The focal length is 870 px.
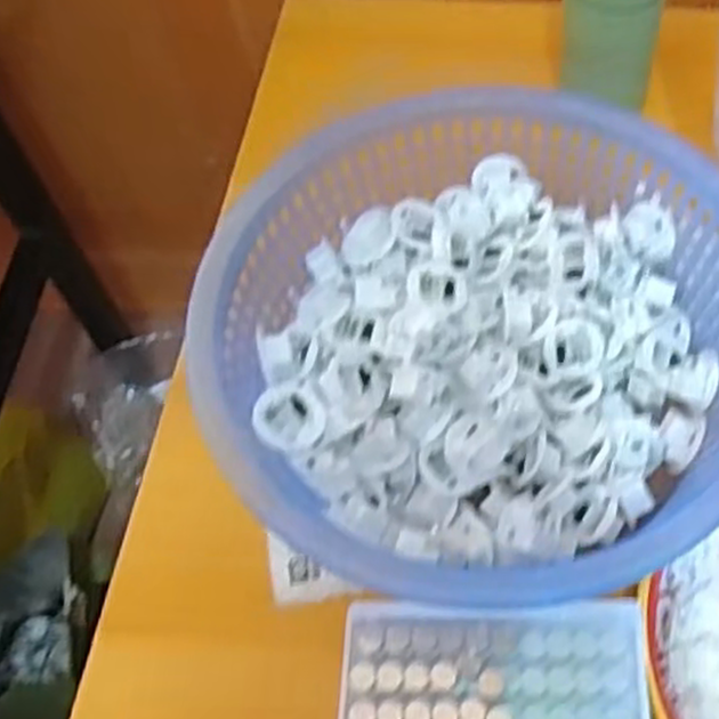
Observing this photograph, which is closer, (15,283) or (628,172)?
(628,172)

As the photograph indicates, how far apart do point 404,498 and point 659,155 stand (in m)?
0.223

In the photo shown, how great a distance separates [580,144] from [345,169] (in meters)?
0.131

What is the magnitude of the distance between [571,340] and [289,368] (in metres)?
0.150

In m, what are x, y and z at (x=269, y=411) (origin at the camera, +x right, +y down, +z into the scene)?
(-0.040, 0.024, 0.418)

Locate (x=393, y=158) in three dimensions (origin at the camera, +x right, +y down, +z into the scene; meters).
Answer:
(0.020, -0.112, 0.488)

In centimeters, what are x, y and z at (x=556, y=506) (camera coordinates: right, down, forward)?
(10.0, 7.4, 43.2)

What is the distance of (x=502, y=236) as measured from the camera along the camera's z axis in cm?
49.2

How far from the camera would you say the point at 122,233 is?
39.79 inches

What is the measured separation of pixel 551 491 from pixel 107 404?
690 millimetres

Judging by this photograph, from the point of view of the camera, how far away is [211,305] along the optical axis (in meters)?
0.423

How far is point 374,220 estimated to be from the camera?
1.617ft

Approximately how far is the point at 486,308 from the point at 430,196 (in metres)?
0.083

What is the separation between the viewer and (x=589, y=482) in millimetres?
437

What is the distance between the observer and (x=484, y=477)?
430 millimetres

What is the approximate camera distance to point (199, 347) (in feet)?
1.347

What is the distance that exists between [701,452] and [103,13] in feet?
2.094

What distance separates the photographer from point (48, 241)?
883mm

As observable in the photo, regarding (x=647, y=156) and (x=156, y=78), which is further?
(x=156, y=78)

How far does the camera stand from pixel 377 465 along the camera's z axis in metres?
0.420
